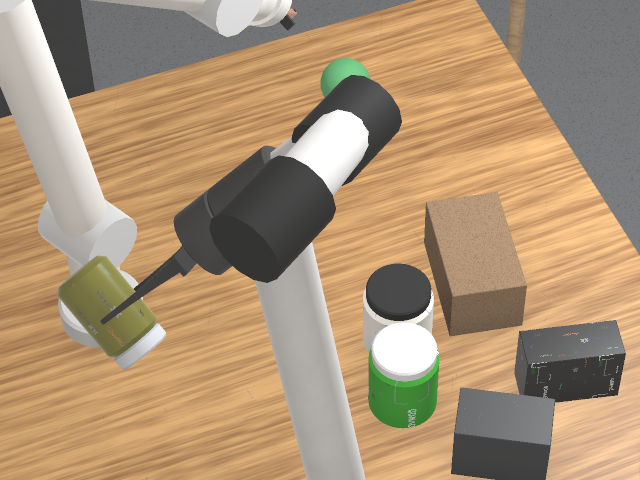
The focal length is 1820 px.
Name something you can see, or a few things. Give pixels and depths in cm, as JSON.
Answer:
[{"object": "box", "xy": [502, 435], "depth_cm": 199.8}]

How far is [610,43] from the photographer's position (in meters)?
3.433

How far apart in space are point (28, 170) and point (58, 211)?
37.0 centimetres

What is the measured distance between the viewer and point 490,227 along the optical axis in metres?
2.190

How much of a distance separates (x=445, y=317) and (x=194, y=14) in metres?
0.514

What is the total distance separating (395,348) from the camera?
2044mm

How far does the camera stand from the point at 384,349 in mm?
2043

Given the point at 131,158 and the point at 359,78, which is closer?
the point at 359,78

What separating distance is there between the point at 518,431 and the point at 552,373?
107 millimetres

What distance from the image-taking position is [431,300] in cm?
211.5

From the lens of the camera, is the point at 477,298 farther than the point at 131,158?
No

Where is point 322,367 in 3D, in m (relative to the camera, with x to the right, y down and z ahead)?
(0.002, 0.109, 1.553)

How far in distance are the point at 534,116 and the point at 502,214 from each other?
25.7 centimetres

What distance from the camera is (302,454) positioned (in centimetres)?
165.1

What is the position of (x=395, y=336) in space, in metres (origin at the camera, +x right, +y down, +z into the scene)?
(0.085, 0.109, 2.055)

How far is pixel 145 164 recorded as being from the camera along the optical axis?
2.370m

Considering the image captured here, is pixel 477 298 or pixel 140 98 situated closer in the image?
pixel 477 298

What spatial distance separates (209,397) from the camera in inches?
84.15
